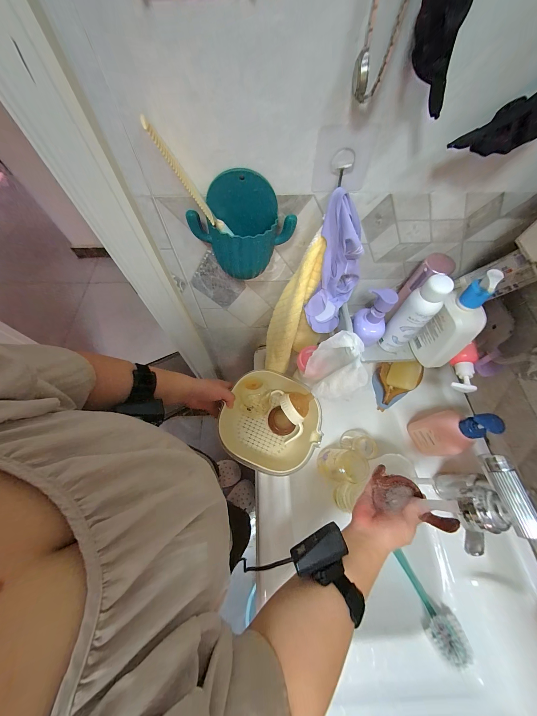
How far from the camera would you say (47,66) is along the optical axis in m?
0.200

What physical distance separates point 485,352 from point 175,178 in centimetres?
58.2

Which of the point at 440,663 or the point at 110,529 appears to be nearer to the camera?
the point at 110,529

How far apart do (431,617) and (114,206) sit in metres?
0.834

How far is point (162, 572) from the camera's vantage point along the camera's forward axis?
19.4 cm

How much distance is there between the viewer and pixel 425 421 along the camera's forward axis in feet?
1.711

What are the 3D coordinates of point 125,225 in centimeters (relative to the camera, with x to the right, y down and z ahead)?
(-19.8, -18.4, 33.2)

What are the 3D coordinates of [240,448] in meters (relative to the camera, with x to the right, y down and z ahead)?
(-0.062, 0.195, 0.520)

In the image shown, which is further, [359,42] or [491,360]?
[491,360]

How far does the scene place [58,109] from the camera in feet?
0.738

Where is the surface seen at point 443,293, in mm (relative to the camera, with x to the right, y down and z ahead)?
(248, -91, 340)

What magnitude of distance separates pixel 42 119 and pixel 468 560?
2.990ft

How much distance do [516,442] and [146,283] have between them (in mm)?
727

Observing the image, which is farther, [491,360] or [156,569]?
[491,360]

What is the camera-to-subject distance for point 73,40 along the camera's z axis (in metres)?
0.193

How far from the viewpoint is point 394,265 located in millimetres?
415

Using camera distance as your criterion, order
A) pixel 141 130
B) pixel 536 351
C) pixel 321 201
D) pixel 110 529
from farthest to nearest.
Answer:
pixel 536 351
pixel 321 201
pixel 141 130
pixel 110 529

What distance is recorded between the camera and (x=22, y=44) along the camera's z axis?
18.9 centimetres

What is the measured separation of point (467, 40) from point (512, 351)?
43.3 centimetres

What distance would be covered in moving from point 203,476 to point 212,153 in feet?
1.225

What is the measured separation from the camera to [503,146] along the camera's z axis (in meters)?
0.233

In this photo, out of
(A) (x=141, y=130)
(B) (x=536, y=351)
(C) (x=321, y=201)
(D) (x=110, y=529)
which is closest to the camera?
(D) (x=110, y=529)

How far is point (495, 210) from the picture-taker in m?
0.334
